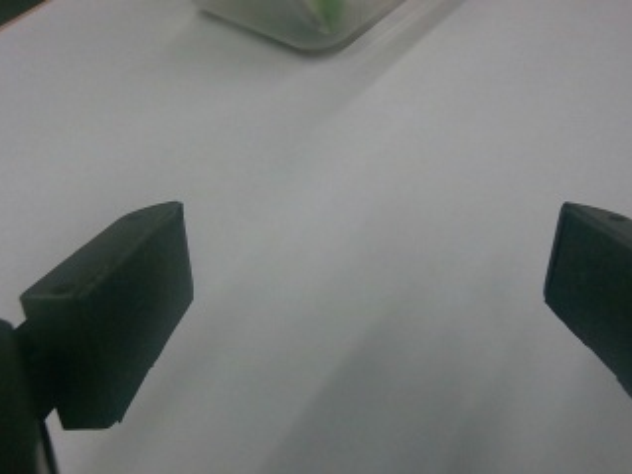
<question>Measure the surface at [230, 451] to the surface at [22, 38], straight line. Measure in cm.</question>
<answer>34</answer>
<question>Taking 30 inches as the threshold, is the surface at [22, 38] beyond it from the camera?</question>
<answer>no</answer>
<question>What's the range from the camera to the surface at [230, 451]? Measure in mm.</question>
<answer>126</answer>
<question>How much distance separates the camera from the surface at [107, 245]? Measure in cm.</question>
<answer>8</answer>
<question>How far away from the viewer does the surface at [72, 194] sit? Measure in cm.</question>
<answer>21</answer>
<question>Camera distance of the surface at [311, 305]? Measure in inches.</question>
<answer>6</answer>
